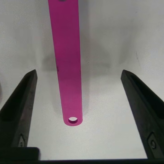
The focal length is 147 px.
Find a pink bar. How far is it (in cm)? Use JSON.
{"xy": [67, 61], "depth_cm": 11.2}
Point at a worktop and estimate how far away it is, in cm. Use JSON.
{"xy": [152, 34], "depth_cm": 11.8}
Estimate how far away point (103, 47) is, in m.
0.123
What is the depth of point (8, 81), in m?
0.140
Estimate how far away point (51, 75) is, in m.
0.137
